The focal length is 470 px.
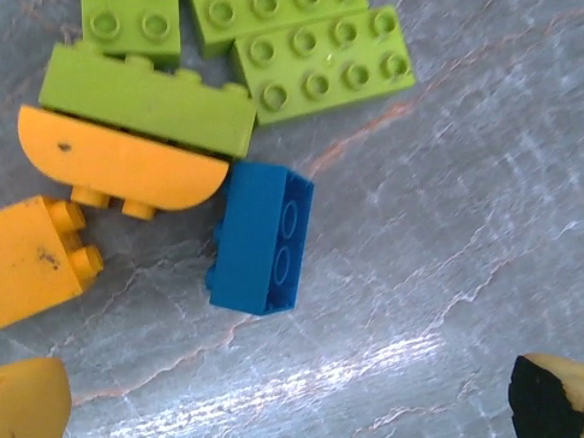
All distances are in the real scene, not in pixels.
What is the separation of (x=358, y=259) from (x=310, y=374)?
0.163ft

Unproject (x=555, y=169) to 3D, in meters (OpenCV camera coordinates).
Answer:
(0.121, -0.023, 0.218)

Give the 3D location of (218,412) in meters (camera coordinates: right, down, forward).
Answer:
(-0.028, 0.073, 0.180)

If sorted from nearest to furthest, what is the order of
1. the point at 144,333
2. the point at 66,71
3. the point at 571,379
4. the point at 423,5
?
the point at 571,379, the point at 66,71, the point at 144,333, the point at 423,5

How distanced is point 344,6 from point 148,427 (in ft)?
0.561

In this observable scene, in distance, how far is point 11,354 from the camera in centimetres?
16.2

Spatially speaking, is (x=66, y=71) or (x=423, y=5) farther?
(x=423, y=5)

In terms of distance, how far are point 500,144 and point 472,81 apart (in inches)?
1.21

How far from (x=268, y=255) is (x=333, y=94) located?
64mm

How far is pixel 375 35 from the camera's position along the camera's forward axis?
17.4 centimetres

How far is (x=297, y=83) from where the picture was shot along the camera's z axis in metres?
0.167

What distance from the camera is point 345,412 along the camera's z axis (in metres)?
0.193

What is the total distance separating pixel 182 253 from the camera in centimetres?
17.7

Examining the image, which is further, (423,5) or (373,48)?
(423,5)

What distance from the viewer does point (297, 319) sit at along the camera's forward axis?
18.8cm

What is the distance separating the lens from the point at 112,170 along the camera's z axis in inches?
5.52

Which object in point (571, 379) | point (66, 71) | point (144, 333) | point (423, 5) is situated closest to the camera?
point (571, 379)

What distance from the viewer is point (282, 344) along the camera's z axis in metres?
0.186

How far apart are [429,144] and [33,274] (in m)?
0.157

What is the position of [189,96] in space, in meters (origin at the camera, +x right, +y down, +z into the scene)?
(-0.032, -0.038, 0.146)

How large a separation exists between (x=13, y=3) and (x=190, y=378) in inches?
5.90

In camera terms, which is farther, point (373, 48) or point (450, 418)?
point (450, 418)

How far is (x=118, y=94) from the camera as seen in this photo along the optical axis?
0.141 meters
